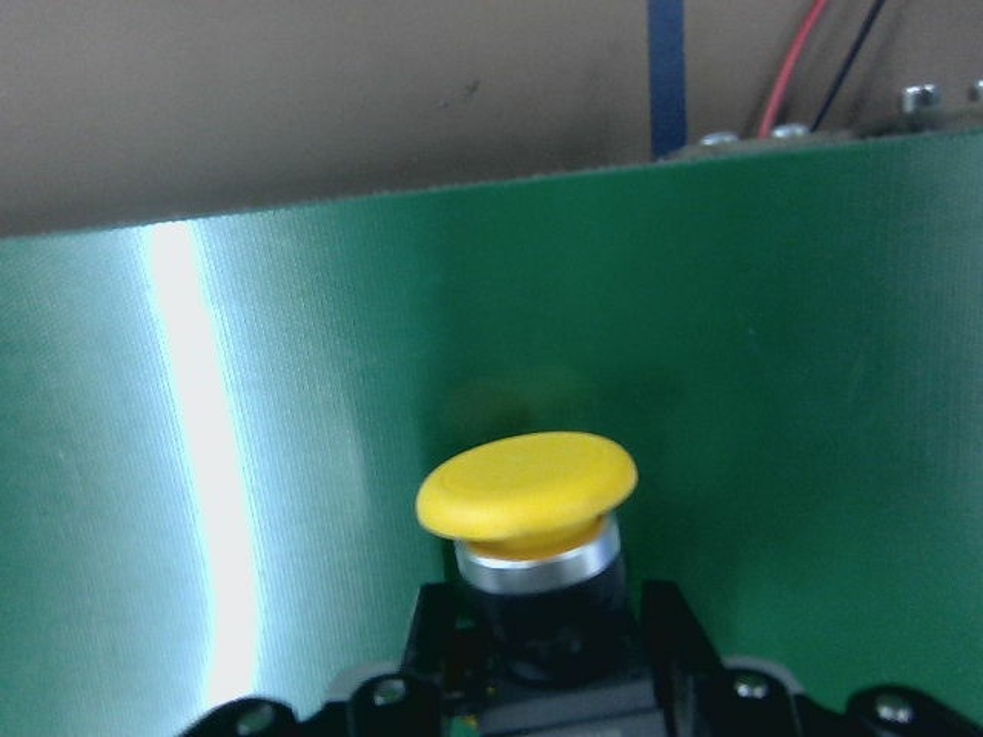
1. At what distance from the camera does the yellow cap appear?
12.4 cm
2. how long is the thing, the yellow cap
4.0 cm
